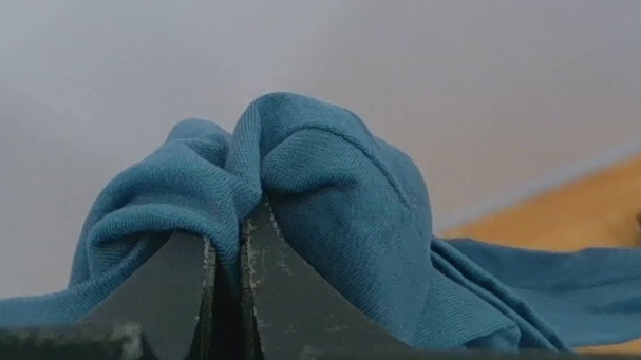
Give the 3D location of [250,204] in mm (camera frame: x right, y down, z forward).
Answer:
(-13, 4, 121)

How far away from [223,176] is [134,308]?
0.040m

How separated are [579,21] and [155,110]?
493mm

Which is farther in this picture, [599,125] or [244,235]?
[599,125]

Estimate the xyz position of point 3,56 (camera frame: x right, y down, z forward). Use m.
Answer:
(-0.246, -0.095, 0.499)

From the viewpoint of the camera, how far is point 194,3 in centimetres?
55.1

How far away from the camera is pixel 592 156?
0.989m

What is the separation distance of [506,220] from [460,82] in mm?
264

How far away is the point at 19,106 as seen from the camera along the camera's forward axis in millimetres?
532

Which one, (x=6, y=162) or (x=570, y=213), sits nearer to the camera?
(x=6, y=162)

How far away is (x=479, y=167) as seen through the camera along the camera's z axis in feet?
2.888

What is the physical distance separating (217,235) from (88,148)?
1.696 ft

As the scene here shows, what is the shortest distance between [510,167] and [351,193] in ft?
2.689

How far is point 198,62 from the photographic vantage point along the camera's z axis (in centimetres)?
58.8

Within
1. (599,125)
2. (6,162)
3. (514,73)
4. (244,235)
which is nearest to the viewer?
(244,235)

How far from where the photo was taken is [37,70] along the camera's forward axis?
0.520 meters

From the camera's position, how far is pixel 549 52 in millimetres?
807

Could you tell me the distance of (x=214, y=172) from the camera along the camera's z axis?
116 millimetres

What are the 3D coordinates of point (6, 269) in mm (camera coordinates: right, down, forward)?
(-298, 86, 629)

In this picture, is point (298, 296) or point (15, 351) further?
point (298, 296)

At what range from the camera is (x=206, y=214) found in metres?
0.113

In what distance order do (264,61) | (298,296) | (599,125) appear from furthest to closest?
(599,125)
(264,61)
(298,296)
